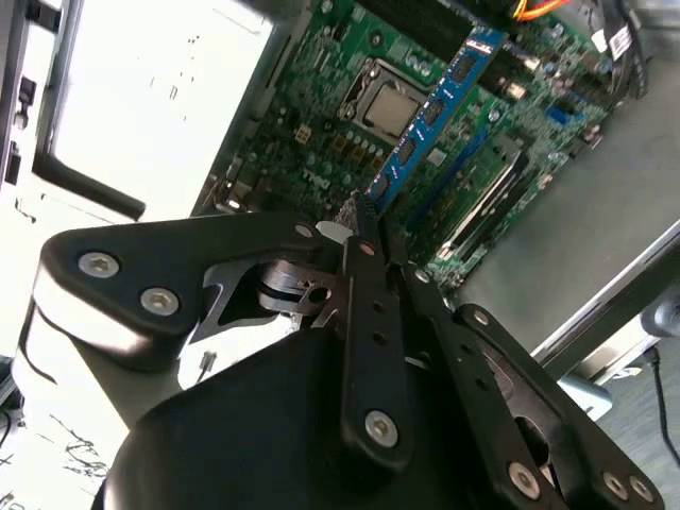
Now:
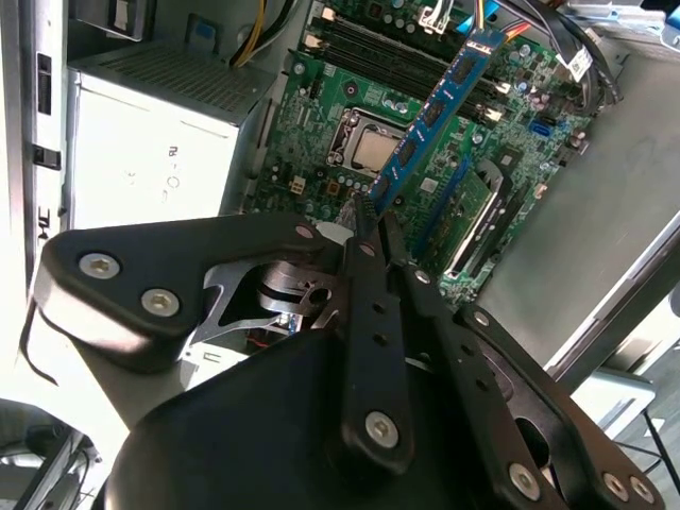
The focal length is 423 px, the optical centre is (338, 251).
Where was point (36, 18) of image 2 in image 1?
out of view
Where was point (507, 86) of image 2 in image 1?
[537, 61]
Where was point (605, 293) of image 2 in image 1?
[611, 277]
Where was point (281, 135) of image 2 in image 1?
[294, 76]
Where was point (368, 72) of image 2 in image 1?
[397, 24]
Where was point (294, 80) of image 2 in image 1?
[320, 17]
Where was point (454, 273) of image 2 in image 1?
[452, 248]
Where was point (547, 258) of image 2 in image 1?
[544, 247]
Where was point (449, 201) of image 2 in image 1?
[456, 175]
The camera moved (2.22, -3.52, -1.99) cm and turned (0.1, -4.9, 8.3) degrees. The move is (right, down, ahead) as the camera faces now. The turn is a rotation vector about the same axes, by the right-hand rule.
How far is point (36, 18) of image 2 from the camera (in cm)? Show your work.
Match in image 1: out of view, so can't triangulate
Depth ≈ 17.4 cm
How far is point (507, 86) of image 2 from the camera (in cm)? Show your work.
Match in image 1: (537, 61)
Lens distortion: small
Without the rotation = (537, 61) rotated by (-0.1, 4.9, -8.3) degrees = (551, 23)
Shift in y = 23 - 86 = -63 px
Pixels from centre = 23 - 251 = -228 px
Depth = (focal length * move down - pixels from centre * move ahead) / shift = (423 * (-3.52) - (-228) * (-1.99)) / (-63) = (-1488.96 - 453.72) / (-63) = -1942.68 / (-63) = 30.8 cm
